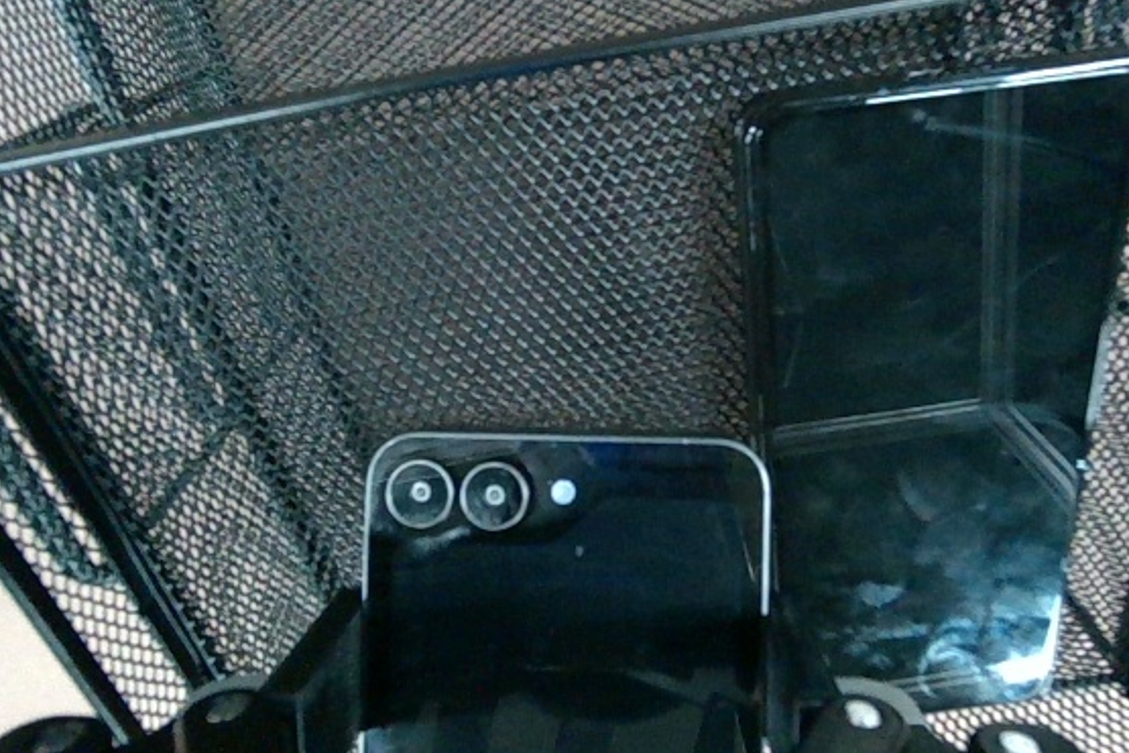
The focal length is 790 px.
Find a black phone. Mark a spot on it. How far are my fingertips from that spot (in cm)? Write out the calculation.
Where the fingertips would meet: at (573, 623), depth ≈ 16.4 cm
Black phone: at (568, 587), depth ≈ 14.3 cm
Forward = object depth − fingertip depth = 14.3 − 16.4 = -2.1 cm
Right of the fingertips ≈ 0.1 cm
Down from the fingertips ≈ -1.4 cm
Straight-line distance = √(forward² + right² + down²) = √((-2.1)² + 0.1² + (-1.4)²) = 2.5 cm
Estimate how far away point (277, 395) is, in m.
0.251
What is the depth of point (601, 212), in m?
0.273
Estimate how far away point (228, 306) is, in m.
0.231
